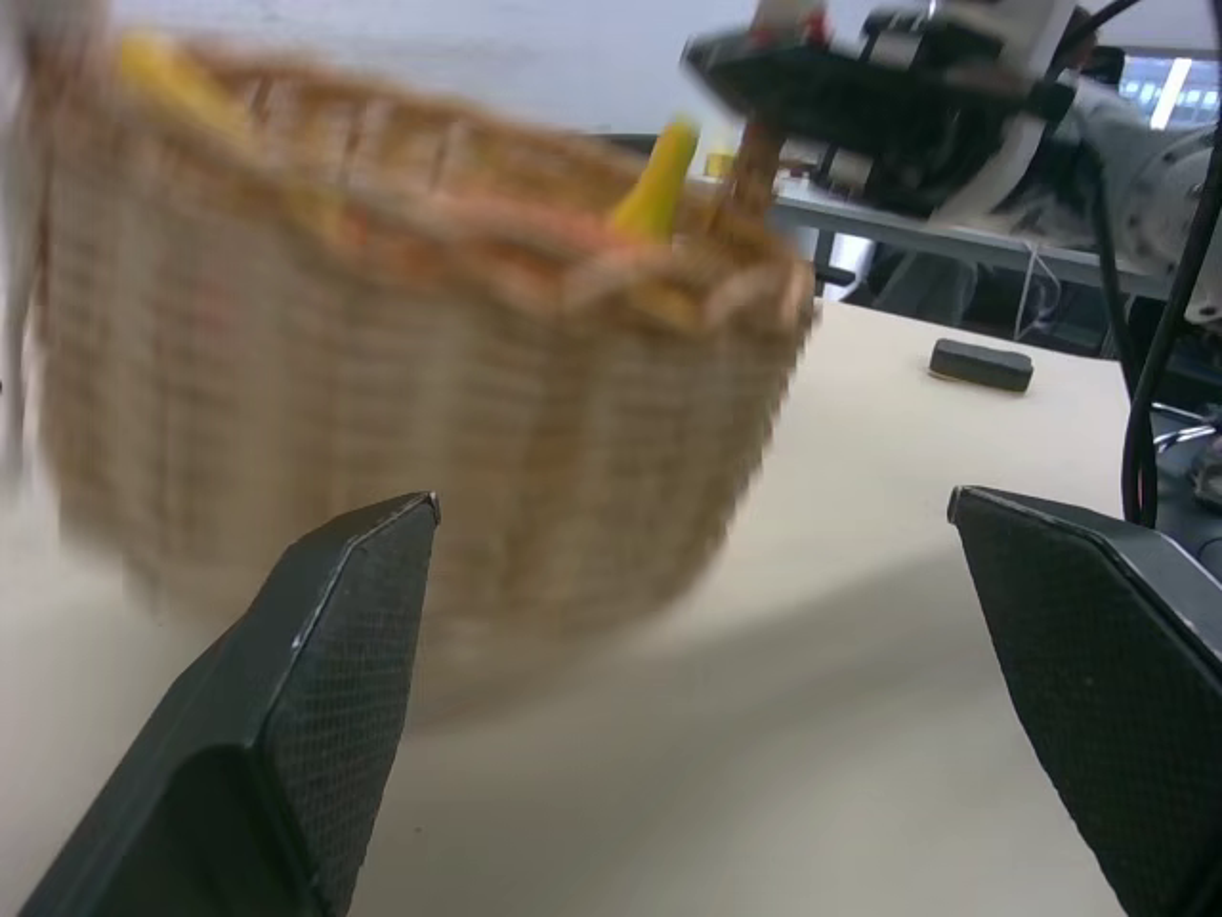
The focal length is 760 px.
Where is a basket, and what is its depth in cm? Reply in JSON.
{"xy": [562, 402], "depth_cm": 15.2}
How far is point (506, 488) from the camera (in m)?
0.159
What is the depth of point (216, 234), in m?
0.131
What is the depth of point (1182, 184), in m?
0.279
